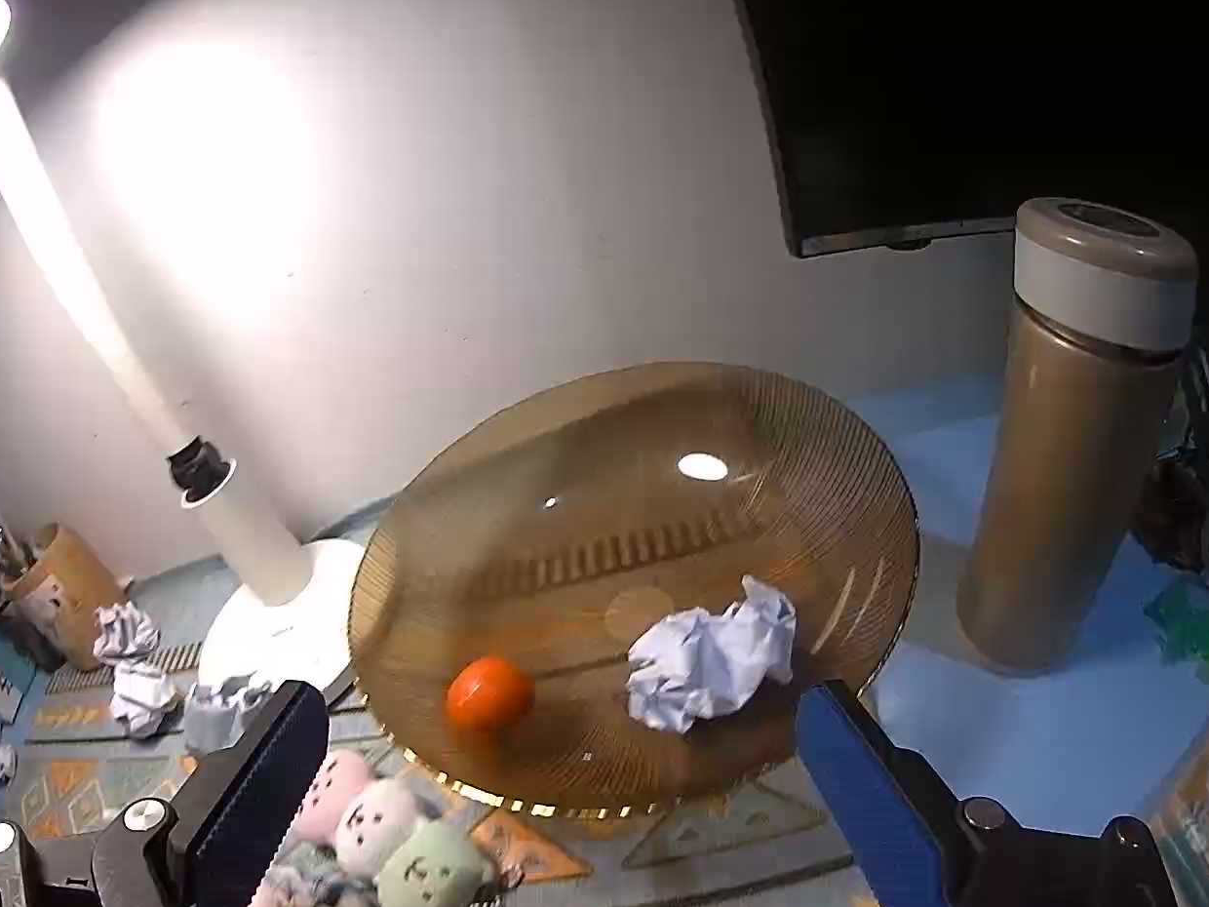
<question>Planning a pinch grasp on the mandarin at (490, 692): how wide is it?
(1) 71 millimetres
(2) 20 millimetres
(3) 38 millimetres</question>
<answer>(3) 38 millimetres</answer>
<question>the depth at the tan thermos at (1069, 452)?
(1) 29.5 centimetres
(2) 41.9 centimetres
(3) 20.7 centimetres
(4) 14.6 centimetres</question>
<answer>(4) 14.6 centimetres</answer>
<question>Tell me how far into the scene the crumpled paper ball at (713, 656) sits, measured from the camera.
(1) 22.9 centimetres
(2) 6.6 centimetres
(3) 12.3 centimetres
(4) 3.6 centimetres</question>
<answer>(1) 22.9 centimetres</answer>
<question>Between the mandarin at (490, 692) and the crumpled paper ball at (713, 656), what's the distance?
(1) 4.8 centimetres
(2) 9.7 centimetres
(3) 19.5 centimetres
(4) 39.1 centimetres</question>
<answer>(2) 9.7 centimetres</answer>
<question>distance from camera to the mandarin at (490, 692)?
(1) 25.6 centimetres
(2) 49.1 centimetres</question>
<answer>(1) 25.6 centimetres</answer>
